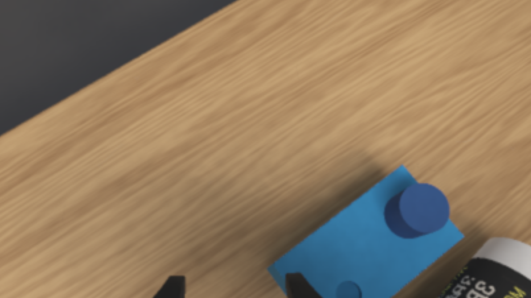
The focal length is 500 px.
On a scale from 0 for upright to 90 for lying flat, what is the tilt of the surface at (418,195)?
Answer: Roughly 90°.
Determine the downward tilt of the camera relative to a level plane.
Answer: Roughly 73°.
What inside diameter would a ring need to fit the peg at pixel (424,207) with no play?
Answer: Roughly 2cm.
